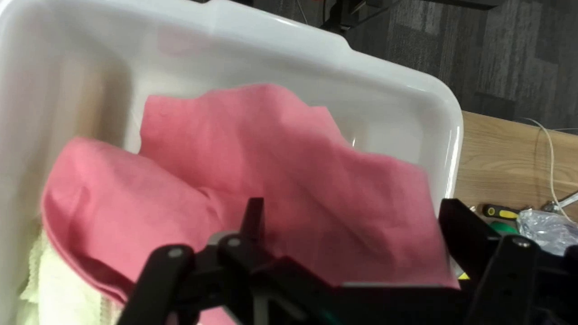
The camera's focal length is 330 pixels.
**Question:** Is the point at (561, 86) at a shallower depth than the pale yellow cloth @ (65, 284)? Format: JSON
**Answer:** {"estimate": false}

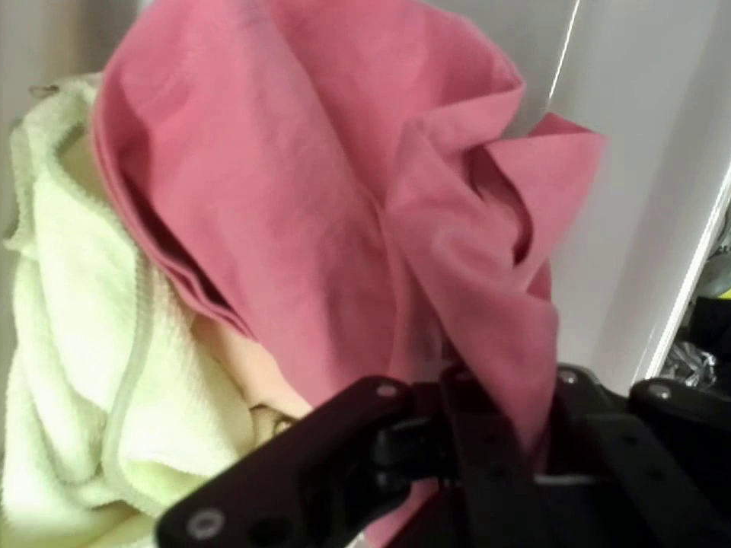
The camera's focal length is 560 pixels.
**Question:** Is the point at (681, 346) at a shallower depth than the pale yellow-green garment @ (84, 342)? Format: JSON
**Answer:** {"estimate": false}

